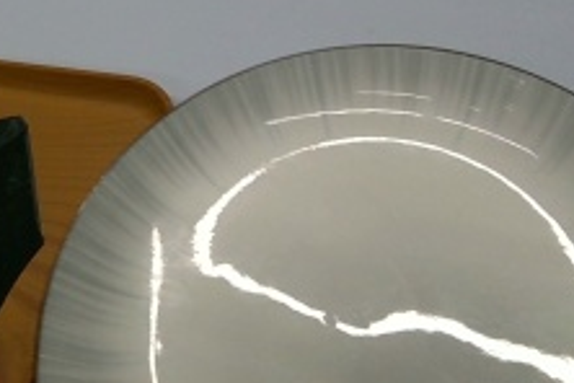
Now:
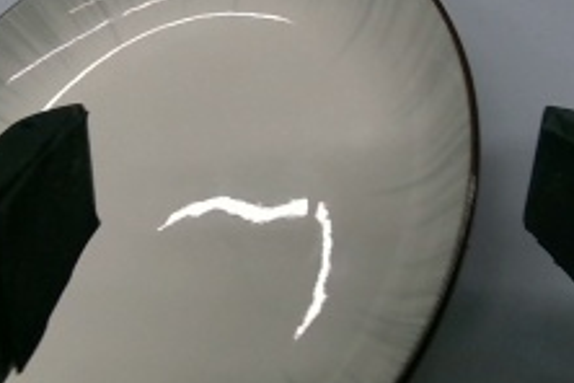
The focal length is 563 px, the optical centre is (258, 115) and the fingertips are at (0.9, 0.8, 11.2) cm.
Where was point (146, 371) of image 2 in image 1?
out of view
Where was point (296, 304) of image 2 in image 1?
out of view
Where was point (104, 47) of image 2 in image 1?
[314, 137]
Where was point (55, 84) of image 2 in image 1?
[260, 155]
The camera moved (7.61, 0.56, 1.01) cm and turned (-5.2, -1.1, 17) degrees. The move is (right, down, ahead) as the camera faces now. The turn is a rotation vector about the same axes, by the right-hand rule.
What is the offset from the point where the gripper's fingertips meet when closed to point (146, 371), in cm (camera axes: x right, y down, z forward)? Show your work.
In image 1: out of view, so can't triangulate
Estimated depth ≈ 13.7 cm
Right of the camera = (x − centre x) × depth / focal length = (146 − 258) × 13.7 / 563 = -2.7 cm
Down from the camera = (y − centre y) × depth / focal length = (371 − 115) × 13.7 / 563 = 6.2 cm
Offset = (right, down, depth) − fingertips = (-2.7, 6.2, 13.7) − (0.9, 0.8, 11.2) = (-3.6, 5.4, 2.5) cm
If I closed now, would that point be between the fingertips? no
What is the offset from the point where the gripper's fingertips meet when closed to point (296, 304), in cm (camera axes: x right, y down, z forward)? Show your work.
In image 1: out of view, so can't triangulate
Estimated depth ≈ 13.3 cm
Right of the camera = (x − centre x) × depth / focal length = (296 − 258) × 13.3 / 563 = 0.9 cm
Down from the camera = (y − centre y) × depth / focal length = (304 − 115) × 13.3 / 563 = 4.5 cm
Offset = (right, down, depth) − fingertips = (0.9, 4.5, 13.3) − (0.9, 0.8, 11.2) = (0.0, 3.7, 2.1) cm
If I closed now, would that point be between the fingertips? no
